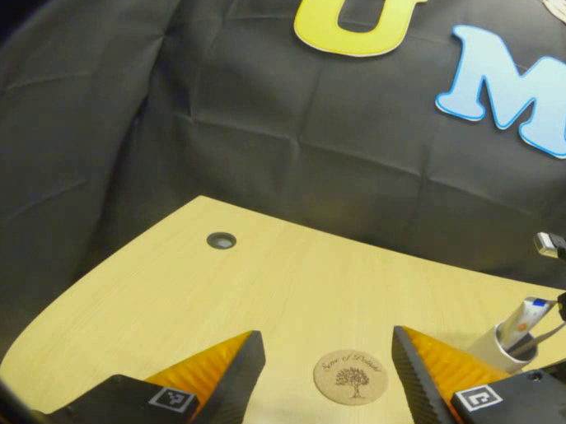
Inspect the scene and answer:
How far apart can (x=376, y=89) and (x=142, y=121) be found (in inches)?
31.85

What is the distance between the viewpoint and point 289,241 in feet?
1.896

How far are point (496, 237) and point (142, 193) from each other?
1.197m

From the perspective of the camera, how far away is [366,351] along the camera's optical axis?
32.8 cm

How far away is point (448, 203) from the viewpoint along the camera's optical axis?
0.574 m

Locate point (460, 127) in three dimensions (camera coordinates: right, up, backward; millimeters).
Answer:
(425, 247, -511)

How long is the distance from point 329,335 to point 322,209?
1.352ft

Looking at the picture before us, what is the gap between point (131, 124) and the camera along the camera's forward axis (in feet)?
2.674

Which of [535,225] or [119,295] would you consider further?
[535,225]

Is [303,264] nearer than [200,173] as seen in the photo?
Yes

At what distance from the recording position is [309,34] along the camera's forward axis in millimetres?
578

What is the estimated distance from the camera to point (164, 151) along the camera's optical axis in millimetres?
831

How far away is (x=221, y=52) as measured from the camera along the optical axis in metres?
0.666

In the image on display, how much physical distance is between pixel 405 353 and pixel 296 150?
0.637 metres

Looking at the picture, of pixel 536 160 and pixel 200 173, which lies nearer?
pixel 536 160

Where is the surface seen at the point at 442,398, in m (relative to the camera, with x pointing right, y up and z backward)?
(0.053, -0.077, -0.058)

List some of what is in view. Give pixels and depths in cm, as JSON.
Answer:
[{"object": "wooden desk", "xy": [296, 286], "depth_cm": 44.9}, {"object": "coaster", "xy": [349, 377], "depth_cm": 28.0}, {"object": "cup", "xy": [495, 351], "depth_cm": 20.5}]

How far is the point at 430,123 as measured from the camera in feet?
1.769
